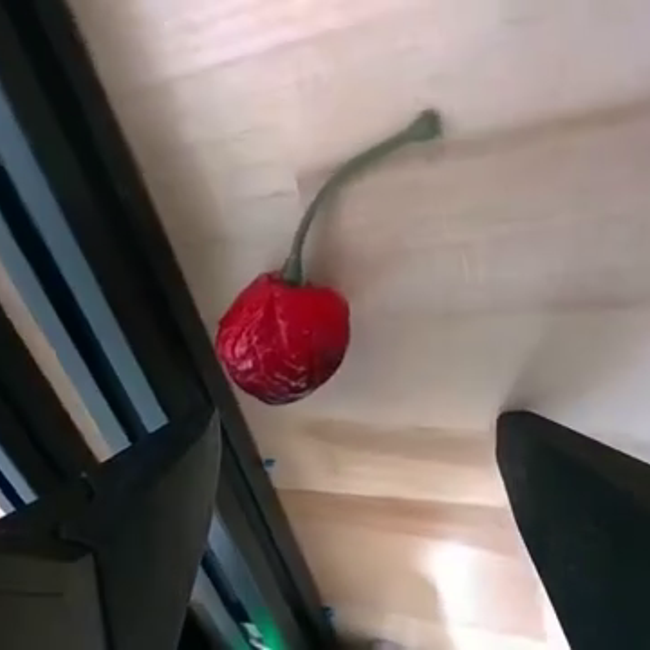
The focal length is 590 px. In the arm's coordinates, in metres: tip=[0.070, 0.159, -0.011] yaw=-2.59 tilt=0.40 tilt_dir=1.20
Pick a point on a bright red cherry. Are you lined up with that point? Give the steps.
Bright red cherry: at (284, 338)
Going straight down, the gripper lands at: (356, 406)
Gap right in the picture ≈ -0.011 m
Gap up in the picture ≈ 0.022 m
Picture right, in the arm's axes = (cos(yaw), sin(yaw)) = (cos(-2.59), sin(-2.59)) = (-0.852, -0.524)
Picture up, in the arm's axes = (-sin(yaw), cos(yaw)) = (0.524, -0.852)
Move = gap right × picture right + gap up × picture up = -0.011 × (-0.852, -0.524) + 0.022 × (0.524, -0.852) = (0.021, -0.013) m
Goal = tip + move = (0.070, 0.159) + (0.021, -0.013) = (0.091, 0.146) m
Length of the move = √(0.021² + (-0.013)²) = 0.025 m
Lined up (within 0.02 m)? 0.025 ≥ 0.02, so no
